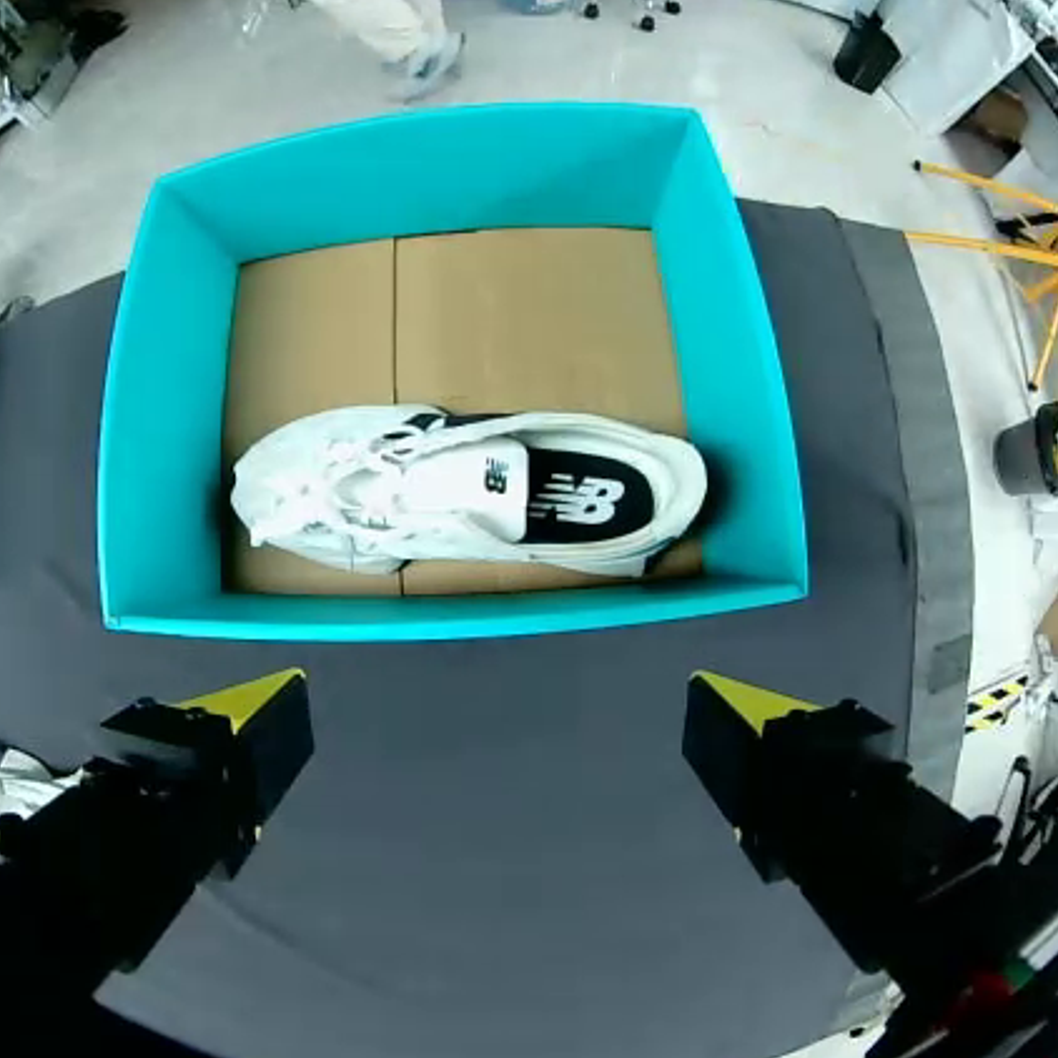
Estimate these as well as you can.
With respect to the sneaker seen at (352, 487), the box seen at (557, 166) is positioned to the right in the frame.
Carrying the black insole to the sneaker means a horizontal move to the left in the frame.
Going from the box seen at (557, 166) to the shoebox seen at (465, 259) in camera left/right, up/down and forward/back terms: 67 millimetres left, 41 millimetres down and 73 millimetres forward.
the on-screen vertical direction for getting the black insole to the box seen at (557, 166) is up
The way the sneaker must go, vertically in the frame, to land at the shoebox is up.
